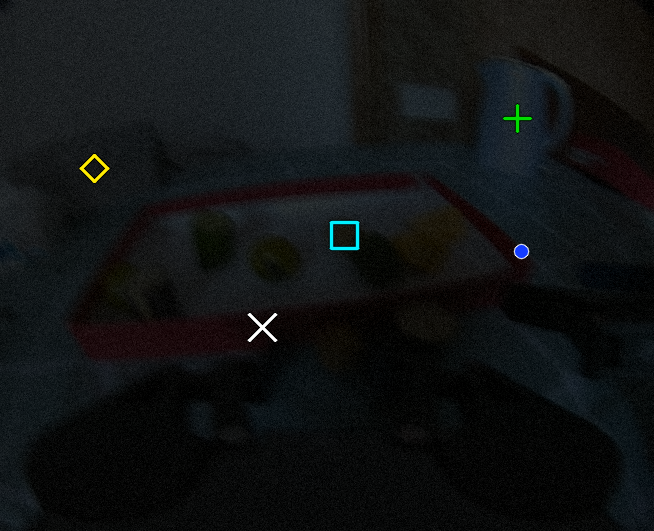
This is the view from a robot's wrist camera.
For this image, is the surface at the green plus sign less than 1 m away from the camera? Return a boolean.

true

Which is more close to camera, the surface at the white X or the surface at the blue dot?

The surface at the white X is closer to the camera.

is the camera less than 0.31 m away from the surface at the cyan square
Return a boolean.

true

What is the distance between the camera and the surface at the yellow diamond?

Close to 0.359 m.

